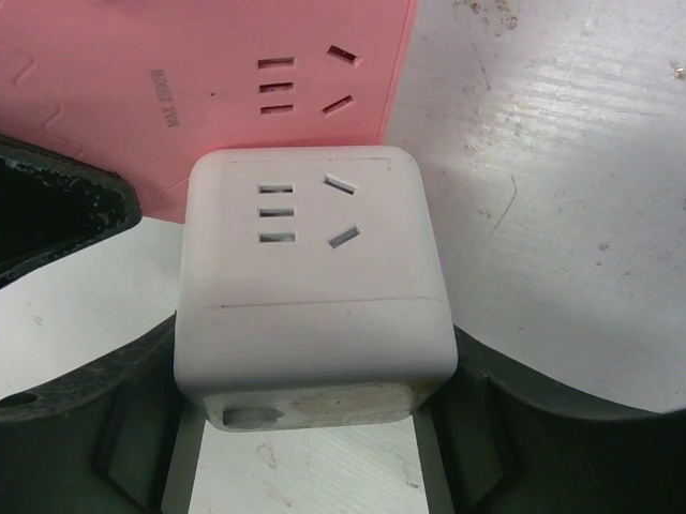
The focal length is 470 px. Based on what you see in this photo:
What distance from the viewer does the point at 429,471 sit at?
0.119 m

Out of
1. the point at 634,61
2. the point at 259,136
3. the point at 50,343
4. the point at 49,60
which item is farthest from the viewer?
the point at 50,343

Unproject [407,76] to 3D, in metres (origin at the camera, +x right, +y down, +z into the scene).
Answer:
(0.022, -0.063, 0.163)

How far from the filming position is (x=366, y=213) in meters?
0.102

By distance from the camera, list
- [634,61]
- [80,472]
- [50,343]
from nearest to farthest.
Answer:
[80,472], [634,61], [50,343]

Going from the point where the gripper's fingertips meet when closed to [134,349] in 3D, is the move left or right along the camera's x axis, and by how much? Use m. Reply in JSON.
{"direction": "left", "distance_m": 0.035}

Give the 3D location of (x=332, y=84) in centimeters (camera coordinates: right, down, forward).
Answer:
(-0.2, -3.7, 10.0)

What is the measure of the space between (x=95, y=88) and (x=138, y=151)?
0.060ft

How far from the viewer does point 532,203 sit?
0.153 m

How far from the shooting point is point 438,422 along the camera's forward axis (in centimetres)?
10.9

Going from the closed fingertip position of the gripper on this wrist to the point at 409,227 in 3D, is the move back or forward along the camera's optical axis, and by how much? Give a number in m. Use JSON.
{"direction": "back", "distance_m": 0.047}

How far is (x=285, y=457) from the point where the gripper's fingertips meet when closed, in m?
0.106

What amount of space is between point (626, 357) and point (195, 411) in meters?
0.130

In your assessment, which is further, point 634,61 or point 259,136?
point 634,61

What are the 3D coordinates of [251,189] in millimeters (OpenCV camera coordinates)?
(-20, -15, 103)

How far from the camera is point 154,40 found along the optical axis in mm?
84

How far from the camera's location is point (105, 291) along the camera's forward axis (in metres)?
0.259

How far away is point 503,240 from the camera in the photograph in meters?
0.159

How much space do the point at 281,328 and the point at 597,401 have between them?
2.15 inches

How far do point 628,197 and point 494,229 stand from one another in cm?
3.9

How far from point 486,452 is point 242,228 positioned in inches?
2.47

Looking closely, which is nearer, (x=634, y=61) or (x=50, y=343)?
(x=634, y=61)

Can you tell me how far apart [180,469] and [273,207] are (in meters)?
0.066

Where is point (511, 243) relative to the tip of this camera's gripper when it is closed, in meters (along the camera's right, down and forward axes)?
(0.067, -0.022, 0.009)

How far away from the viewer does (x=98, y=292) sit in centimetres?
26.2

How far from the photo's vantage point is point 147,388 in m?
0.086
